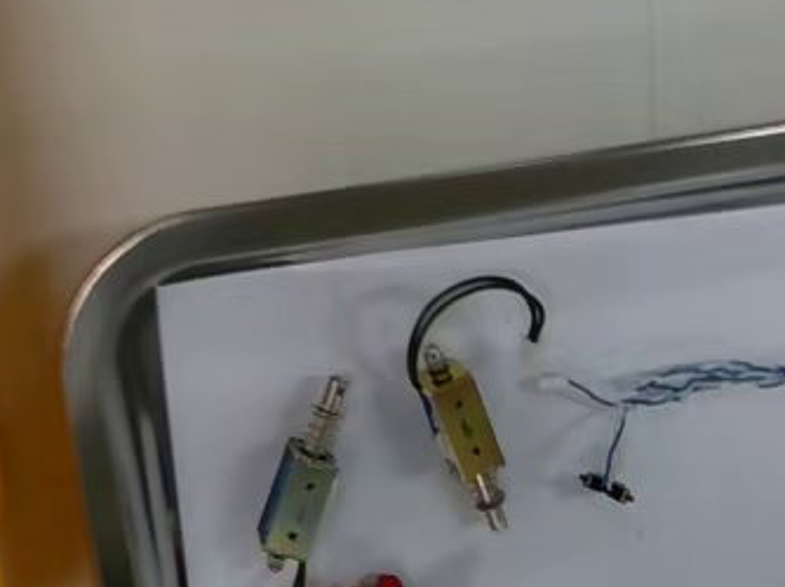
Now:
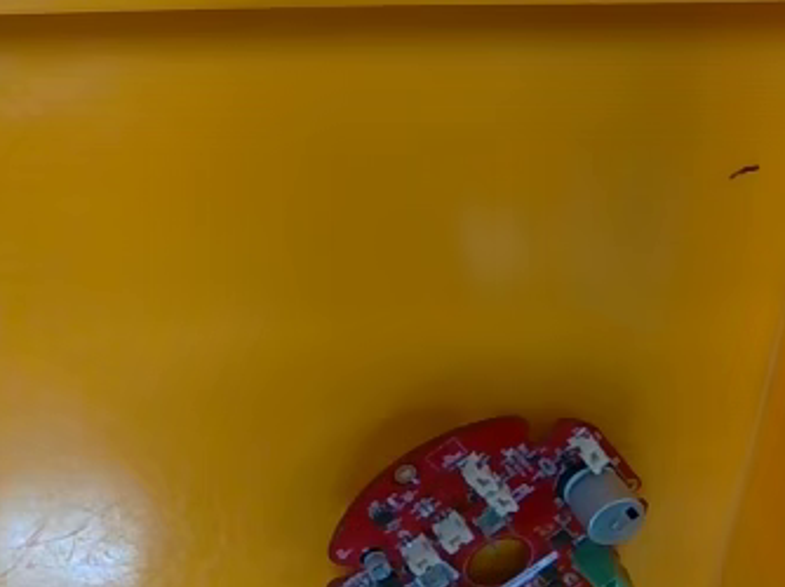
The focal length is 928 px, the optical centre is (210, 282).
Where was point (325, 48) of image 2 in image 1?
out of view
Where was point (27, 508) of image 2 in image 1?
out of view
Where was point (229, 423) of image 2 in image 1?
out of view
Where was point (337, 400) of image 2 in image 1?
out of view
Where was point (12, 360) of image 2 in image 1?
out of view
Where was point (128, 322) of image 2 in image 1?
out of view
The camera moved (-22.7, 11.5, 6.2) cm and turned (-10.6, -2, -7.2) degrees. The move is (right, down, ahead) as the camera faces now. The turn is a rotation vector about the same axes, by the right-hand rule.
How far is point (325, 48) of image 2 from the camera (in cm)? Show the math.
Match in image 1: out of view, so can't triangulate
Depth ≈ 21.6 cm
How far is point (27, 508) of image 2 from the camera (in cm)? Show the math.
Match in image 1: out of view, so can't triangulate
Depth ≈ 26.0 cm
